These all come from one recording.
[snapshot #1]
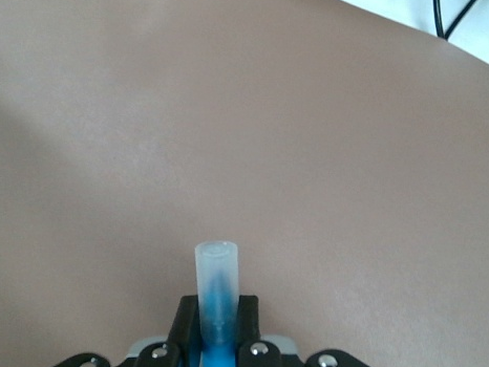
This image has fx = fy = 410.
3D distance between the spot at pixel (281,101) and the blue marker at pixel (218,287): 0.30 meters
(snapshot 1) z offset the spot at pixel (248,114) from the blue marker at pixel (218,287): 0.27 meters
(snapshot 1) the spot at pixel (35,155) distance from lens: 0.45 meters
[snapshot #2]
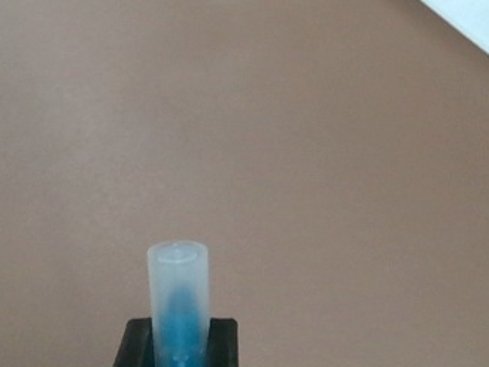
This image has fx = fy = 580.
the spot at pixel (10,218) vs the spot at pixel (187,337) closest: the spot at pixel (187,337)
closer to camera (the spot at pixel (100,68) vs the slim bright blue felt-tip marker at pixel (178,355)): the slim bright blue felt-tip marker at pixel (178,355)
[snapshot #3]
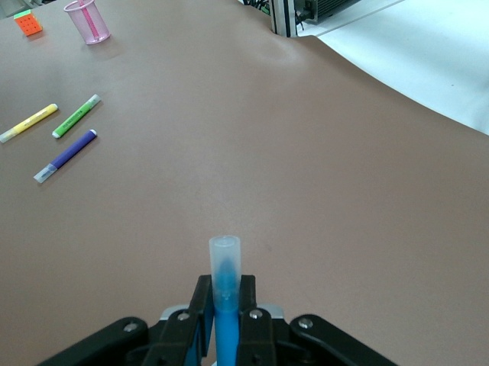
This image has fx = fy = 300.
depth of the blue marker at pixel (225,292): 0.15 meters
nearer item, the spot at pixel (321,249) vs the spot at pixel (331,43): the spot at pixel (321,249)
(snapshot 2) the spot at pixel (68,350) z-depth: 0.36 meters
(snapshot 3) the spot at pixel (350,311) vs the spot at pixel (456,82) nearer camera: the spot at pixel (350,311)
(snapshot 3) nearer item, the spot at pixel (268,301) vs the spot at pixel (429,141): the spot at pixel (268,301)
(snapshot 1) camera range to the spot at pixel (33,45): 0.51 meters
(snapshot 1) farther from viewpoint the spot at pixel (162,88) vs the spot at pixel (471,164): the spot at pixel (162,88)
